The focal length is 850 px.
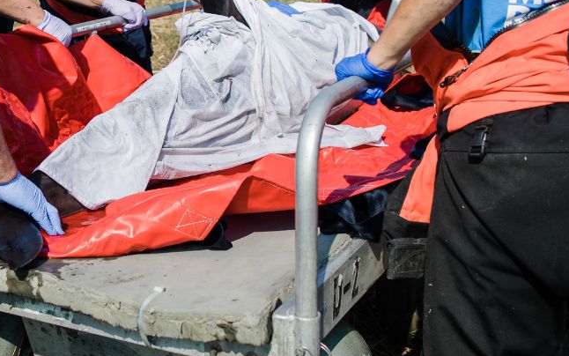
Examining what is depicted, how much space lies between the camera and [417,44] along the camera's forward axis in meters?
2.41

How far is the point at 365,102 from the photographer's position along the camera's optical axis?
331cm

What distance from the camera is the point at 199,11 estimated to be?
3.32 m

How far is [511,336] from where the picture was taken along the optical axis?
210 centimetres

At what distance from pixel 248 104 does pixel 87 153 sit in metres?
0.70

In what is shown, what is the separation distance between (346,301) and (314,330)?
0.33m

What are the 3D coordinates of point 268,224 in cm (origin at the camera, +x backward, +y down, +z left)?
(-253, 13, 5)

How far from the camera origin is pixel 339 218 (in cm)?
243

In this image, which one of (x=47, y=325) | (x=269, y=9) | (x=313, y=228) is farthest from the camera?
(x=269, y=9)

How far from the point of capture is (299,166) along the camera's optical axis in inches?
75.2

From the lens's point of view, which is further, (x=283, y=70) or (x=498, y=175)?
(x=283, y=70)

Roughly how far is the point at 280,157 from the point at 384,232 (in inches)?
17.1

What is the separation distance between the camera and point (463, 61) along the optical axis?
2.32m

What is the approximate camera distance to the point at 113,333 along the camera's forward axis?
76.5 inches

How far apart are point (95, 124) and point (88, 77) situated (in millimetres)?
701

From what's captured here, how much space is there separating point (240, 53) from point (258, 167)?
2.12 ft

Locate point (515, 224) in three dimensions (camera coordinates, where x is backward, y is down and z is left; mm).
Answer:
(-2019, 95, -495)

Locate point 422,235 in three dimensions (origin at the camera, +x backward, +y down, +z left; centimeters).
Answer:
(-235, 14, -35)

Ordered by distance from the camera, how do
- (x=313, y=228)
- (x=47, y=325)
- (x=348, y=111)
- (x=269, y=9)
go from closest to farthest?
(x=313, y=228) < (x=47, y=325) < (x=348, y=111) < (x=269, y=9)

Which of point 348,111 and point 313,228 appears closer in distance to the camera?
point 313,228

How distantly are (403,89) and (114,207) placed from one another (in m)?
1.83

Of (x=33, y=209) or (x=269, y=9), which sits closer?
(x=33, y=209)

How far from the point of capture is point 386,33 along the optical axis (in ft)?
7.20
